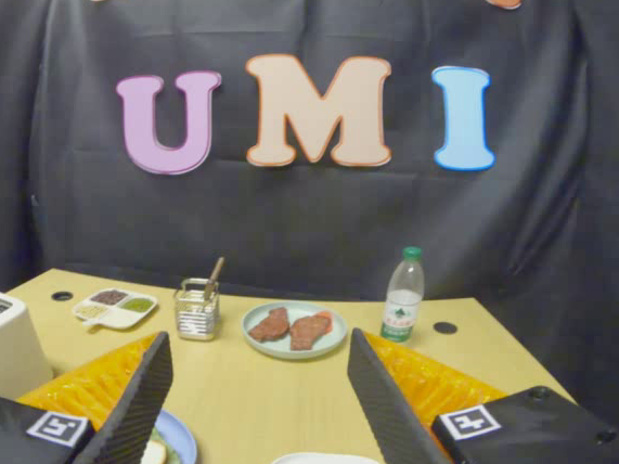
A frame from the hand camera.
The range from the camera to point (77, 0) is 0.720 meters.
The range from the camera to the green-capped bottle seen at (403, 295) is 0.579 meters.
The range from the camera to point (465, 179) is 0.843 meters.
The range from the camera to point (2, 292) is 0.773 meters.
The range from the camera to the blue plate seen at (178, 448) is 0.338 meters.
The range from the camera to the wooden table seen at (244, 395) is 0.490 meters.
